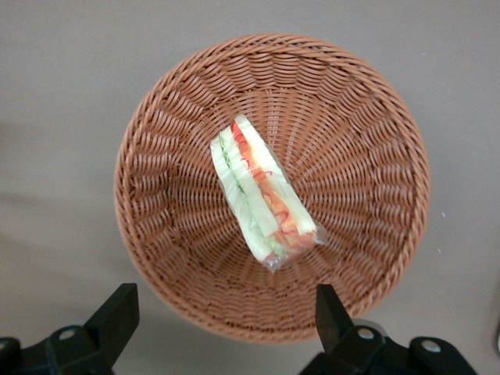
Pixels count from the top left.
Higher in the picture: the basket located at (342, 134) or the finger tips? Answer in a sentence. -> In the picture, the basket located at (342, 134) appears higher than the finger tips.
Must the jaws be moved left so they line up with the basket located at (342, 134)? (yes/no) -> no
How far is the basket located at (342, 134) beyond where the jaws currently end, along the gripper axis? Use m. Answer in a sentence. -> The approach-axis offset between the TCP and the basket located at (342, 134) is 0.161 m.
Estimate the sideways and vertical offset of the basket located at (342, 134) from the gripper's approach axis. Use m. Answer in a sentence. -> To line the gripper up with the basket located at (342, 134) in its own frame, it should move 0.105 m to the right and 0.085 m up.
